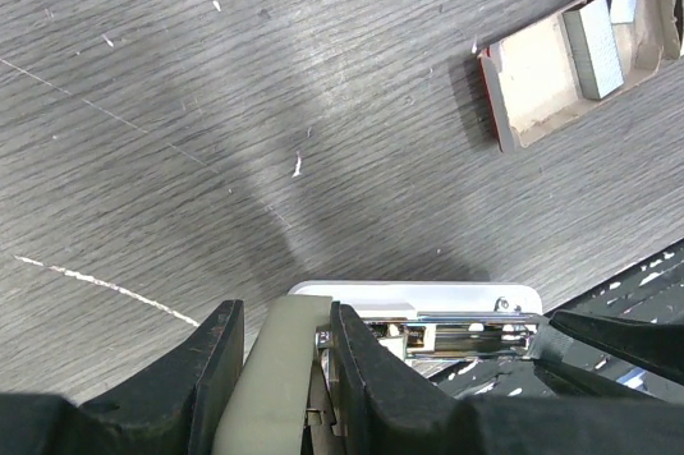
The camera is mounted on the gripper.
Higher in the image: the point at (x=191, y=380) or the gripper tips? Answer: the gripper tips
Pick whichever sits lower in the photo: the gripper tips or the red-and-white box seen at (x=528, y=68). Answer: the gripper tips
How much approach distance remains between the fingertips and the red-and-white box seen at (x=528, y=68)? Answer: 3.8 in
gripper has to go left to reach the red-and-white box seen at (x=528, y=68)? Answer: no
